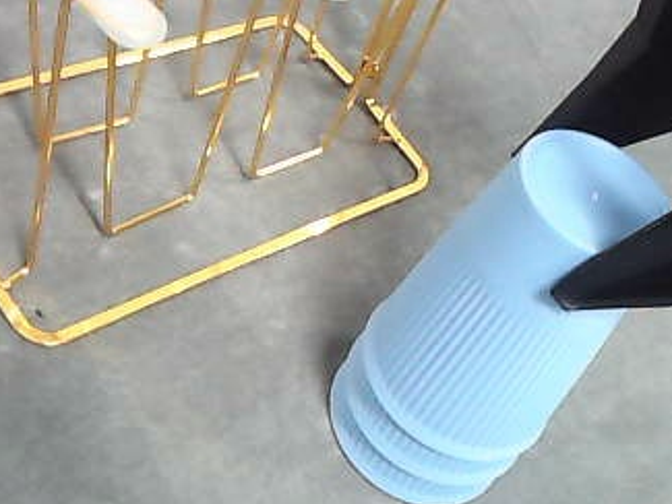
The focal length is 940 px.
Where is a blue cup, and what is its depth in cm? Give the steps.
Location: (464, 362)
Opposite edges: (427, 254), (574, 385)
Span in the image = √((574 - 427)² + (385 - 254)²) = 197 px
Physical span ≈ 7.0 cm
Distance from the camera = focal length × physical span / span in the image = 940 × 7.0 / 197 = 33.4 cm
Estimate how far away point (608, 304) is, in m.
0.283
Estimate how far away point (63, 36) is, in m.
0.296
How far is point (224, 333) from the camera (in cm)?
40.4
